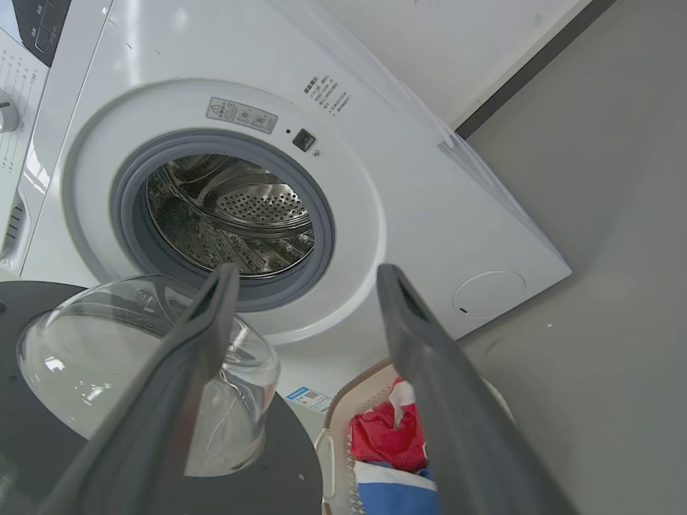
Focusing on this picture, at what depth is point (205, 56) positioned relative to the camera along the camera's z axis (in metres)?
0.35

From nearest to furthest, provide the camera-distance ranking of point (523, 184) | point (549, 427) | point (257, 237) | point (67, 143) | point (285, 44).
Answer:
point (285, 44)
point (67, 143)
point (549, 427)
point (523, 184)
point (257, 237)

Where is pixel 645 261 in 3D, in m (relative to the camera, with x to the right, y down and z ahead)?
(0.431, 0.005, 0.547)

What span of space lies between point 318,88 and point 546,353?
0.52 metres

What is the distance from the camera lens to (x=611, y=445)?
46.6 centimetres

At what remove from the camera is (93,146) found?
41.9cm

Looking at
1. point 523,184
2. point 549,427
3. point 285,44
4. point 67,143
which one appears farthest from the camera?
point 523,184

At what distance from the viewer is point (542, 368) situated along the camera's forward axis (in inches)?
22.84

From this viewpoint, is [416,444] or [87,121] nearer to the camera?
[87,121]

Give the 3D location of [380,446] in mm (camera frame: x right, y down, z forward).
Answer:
(58, 306, 584)

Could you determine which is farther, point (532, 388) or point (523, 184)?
point (523, 184)

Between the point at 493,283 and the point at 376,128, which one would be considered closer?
the point at 376,128

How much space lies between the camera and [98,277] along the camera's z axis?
0.55 meters

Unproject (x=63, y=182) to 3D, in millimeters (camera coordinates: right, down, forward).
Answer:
(-385, -103, 440)

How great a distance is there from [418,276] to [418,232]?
3.36 inches

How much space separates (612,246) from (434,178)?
344 mm

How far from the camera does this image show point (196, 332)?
0.08 meters

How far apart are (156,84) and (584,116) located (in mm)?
805

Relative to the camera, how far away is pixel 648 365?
481 mm

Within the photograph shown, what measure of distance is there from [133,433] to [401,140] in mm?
416

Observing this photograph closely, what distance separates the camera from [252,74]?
1.196ft

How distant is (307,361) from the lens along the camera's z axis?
71.6cm

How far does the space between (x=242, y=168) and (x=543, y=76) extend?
0.78 metres
